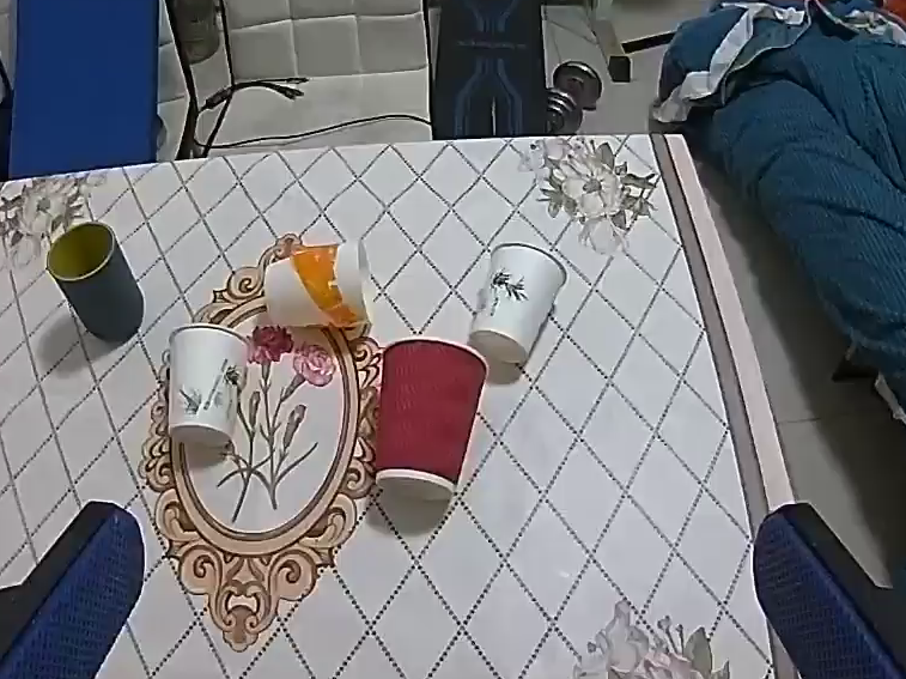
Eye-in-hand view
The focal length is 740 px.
**Of the orange-and-white cup at pixel (316, 286) and the dark green cup at pixel (90, 270), how many sit further left in the photo than the dark green cup at pixel (90, 270): none or one?**
none

**Which side edge of the image is the oval floral medallion at pixel (256, 519) close to, right or left?**
left

**If a robot sorting these two by position mixed up its rule and ordered them left-to-right instead of right-to-left, which comes first, the oval floral medallion at pixel (256, 519) or the dark green cup at pixel (90, 270)?**
the dark green cup

**Placing a thin print of this photo face up on a lightbox and looking down, which side would the orange-and-white cup at pixel (316, 286) appear on: left or right?**
left

**Scanning the photo bottom row first and moving up, which gets encountered earlier, the orange-and-white cup at pixel (316, 286) or the oval floral medallion at pixel (256, 519)?**
the oval floral medallion

**Sliding a ruler held flat across the picture from its bottom edge upward, which of the orange-and-white cup at pixel (316, 286) or the oval floral medallion at pixel (256, 519) does the ruler reach first?**
the oval floral medallion

